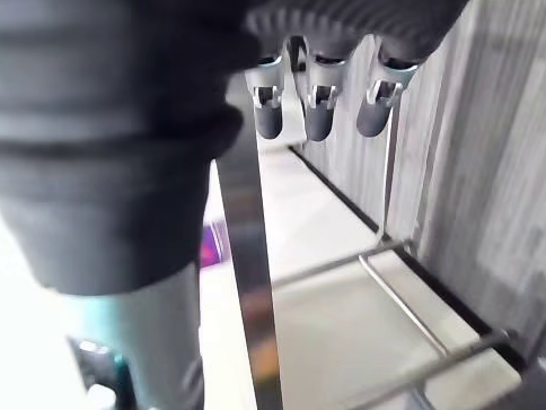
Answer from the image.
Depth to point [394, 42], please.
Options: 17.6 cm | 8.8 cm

8.8 cm

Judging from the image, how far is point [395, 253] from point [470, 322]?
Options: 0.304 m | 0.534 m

0.304 m

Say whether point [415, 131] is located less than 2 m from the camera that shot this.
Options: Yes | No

Yes

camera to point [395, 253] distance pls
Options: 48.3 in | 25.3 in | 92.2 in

48.3 in

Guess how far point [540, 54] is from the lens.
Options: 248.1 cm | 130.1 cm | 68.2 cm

68.2 cm

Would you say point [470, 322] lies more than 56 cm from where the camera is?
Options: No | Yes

Yes

